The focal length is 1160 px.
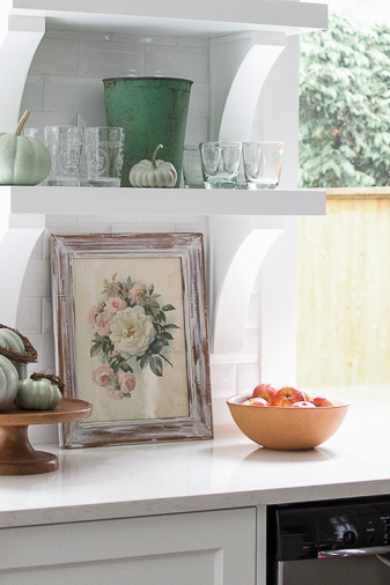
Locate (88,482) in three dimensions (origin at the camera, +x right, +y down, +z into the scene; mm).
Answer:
(-206, 368, 2250)

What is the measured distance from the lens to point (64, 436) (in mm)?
2601

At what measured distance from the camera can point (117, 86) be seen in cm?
252

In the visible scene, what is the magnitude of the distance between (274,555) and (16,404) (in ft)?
1.93

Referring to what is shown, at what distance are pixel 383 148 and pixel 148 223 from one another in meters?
0.76

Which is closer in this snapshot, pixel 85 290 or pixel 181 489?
pixel 181 489

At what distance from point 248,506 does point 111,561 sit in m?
0.28

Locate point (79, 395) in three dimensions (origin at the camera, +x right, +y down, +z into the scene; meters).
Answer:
(-0.26, 0.23, 2.63)

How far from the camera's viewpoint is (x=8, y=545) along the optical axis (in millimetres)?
2024

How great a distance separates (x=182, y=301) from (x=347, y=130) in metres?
0.70

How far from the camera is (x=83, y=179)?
2.42 m

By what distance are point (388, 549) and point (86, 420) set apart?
2.46ft

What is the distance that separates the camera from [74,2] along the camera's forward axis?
232 cm

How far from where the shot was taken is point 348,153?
121 inches

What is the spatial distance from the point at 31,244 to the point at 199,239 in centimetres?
51

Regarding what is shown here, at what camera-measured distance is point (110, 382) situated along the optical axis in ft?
8.76

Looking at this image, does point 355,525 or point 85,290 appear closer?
point 355,525

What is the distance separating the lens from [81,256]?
2.67 metres

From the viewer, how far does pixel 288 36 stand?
2.77 metres

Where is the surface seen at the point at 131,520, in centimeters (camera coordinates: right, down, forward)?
(-12, 41, 211)
